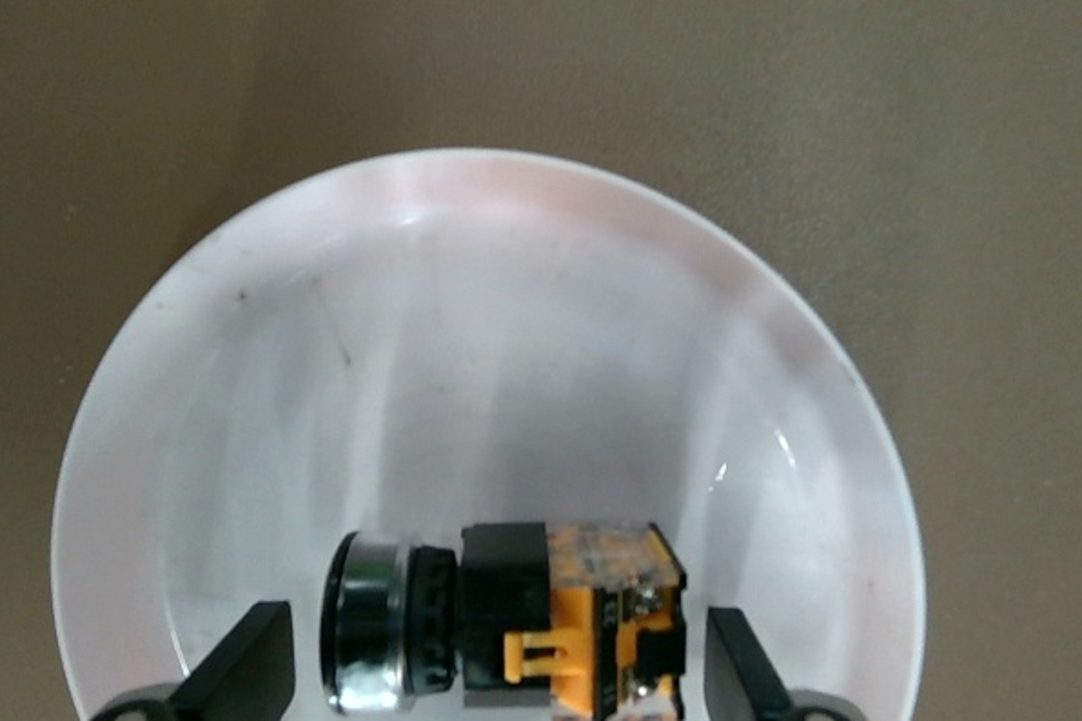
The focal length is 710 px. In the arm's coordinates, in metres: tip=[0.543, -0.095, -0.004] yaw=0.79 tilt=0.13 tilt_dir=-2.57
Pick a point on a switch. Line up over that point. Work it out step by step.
Switch: at (503, 623)
Spot straight below the gripper: (506, 623)
Error right in the picture ≈ 0.006 m
Error up in the picture ≈ 0.018 m
Picture right, in the arm's axes = (cos(yaw), sin(yaw)) = (cos(0.79), sin(0.79)) = (0.704, 0.710)
Picture up, in the arm's axes = (-sin(yaw), cos(yaw)) = (-0.710, 0.704)
Move = error right · picture right + error up · picture up = 0.006 · (0.704, 0.710) + 0.018 · (-0.710, 0.704) = (-0.009, 0.017) m
Goal = tip + move = (0.543, -0.095) + (-0.009, 0.017) = (0.534, -0.078) m
Distance to move = √((-0.009)² + 0.017²) = 0.019 m
Lined up already (within 0.02 m)? 0.019 < 0.02, so yes
